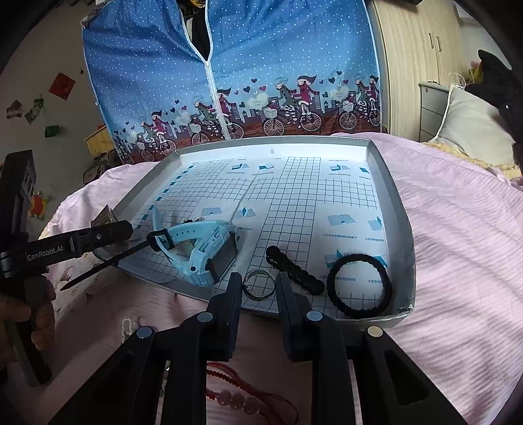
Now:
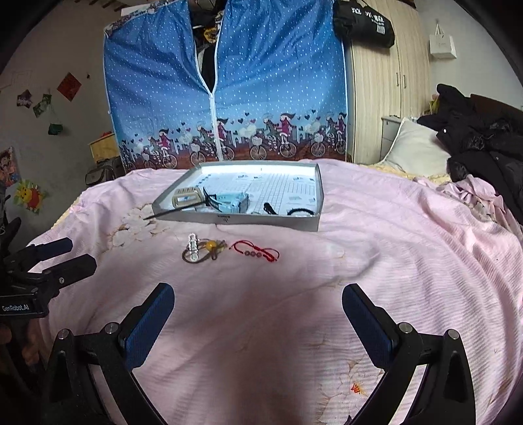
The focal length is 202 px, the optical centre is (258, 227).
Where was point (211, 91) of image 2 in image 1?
[206, 58]
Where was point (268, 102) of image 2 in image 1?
[280, 64]
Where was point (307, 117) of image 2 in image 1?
[332, 80]
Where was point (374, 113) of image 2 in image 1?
[410, 78]
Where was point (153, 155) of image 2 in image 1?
[149, 143]
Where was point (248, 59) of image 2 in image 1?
[248, 18]
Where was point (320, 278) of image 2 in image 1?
out of view
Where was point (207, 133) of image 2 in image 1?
[207, 109]
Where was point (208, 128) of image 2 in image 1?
[207, 103]
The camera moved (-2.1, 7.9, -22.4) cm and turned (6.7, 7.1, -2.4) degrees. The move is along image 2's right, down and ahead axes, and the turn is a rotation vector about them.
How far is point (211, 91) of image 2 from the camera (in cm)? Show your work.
Match in image 1: (206, 58)
Lens distortion: too large to triangulate
Depth ≈ 91.1 cm
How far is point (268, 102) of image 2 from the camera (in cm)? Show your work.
Match in image 1: (280, 64)
Lens distortion: too large to triangulate
Depth ≈ 92.9 cm
